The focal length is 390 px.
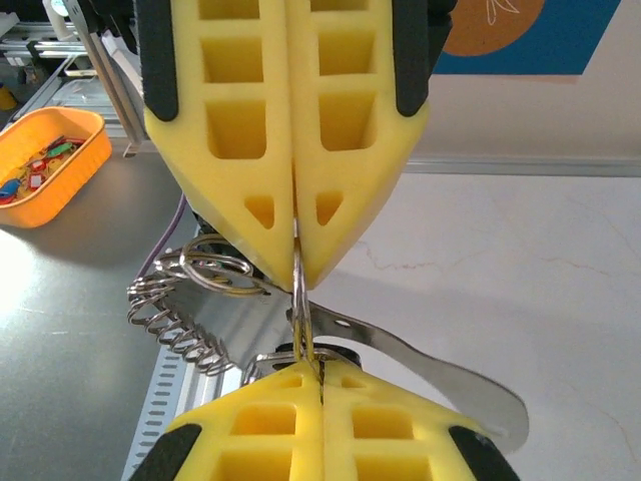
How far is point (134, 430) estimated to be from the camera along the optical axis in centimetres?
44.0

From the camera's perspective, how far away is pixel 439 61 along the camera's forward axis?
639 mm

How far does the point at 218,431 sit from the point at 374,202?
0.155 ft

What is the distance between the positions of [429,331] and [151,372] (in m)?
0.35

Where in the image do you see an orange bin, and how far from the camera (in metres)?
(88, 151), 0.667 metres

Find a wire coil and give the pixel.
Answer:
(171, 323)

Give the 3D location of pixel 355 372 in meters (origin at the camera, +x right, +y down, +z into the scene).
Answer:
(0.008, 0.028, 0.084)

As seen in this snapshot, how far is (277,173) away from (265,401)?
1.63 inches

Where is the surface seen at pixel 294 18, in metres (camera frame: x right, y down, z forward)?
(-0.004, -0.040, 0.070)

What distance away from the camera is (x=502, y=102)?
2.273 ft

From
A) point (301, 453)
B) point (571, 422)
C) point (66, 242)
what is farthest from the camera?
point (66, 242)

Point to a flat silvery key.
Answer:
(441, 375)

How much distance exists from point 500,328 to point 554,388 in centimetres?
8.8

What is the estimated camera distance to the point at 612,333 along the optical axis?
1.644ft

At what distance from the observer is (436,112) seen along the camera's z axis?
2.341 feet

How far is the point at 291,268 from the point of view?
0.07m

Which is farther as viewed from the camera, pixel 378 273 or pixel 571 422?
pixel 378 273

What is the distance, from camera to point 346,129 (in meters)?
0.08

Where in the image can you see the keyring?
[299,317]

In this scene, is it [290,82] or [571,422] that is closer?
[290,82]

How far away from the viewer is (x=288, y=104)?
0.227 feet
